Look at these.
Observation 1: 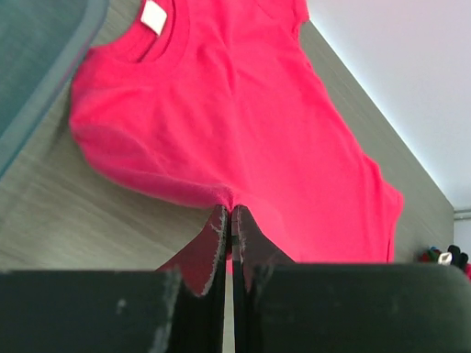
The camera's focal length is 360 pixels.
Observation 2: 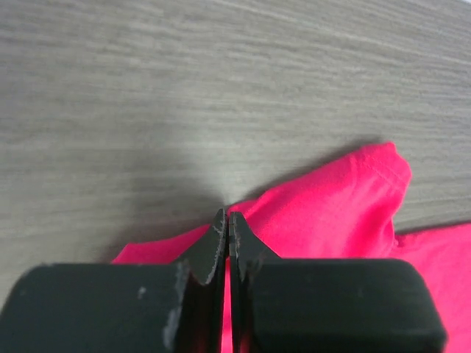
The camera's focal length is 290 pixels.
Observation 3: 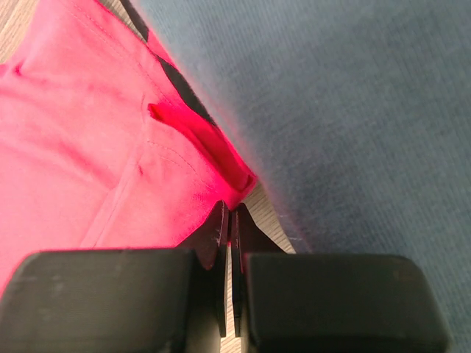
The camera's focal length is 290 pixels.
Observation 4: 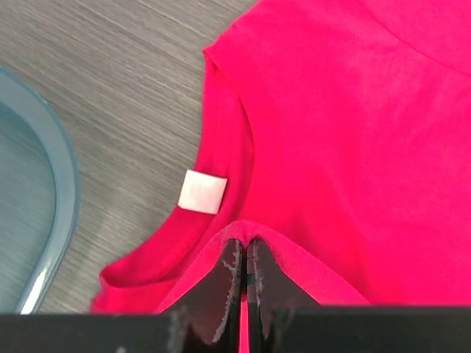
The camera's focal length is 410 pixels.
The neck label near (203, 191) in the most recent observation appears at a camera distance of 28.1cm.
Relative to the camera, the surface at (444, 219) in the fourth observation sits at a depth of 29.3cm.
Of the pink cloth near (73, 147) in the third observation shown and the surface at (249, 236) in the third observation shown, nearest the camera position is the surface at (249, 236) in the third observation shown.
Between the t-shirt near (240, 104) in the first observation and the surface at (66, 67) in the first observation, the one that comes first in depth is the surface at (66, 67) in the first observation.
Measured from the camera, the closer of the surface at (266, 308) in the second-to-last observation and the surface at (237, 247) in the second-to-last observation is the surface at (266, 308) in the second-to-last observation.
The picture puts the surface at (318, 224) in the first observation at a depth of 49.1cm.
